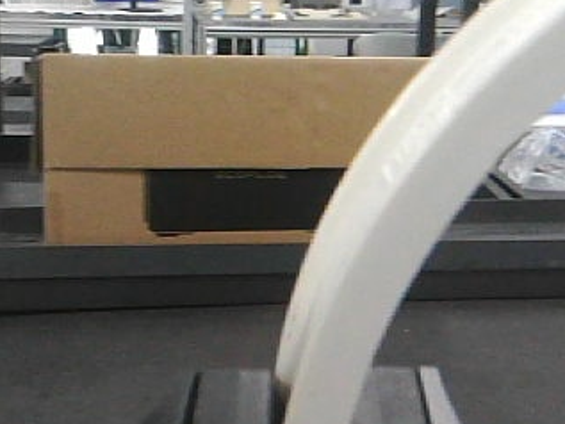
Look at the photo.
- line length the white PVC pipe seen at x=489, y=56 to the surface at x=38, y=130 (cm): 93
- the surface at x=312, y=84 distance from viewpoint (cm): 95
- Euclidean distance the surface at x=466, y=358 to the surface at x=312, y=84 (cm): 33
- the white PVC pipe seen at x=489, y=56 or the surface at x=466, y=358 farther away: surface at x=466, y=358
- closer to viewer the surface at x=104, y=102 vs the surface at x=291, y=335: surface at x=291, y=335
- the surface at x=234, y=175 depth value (cm): 97
- the surface at x=38, y=130 camera distance (cm): 96
- the surface at x=353, y=109 camera range (cm): 97
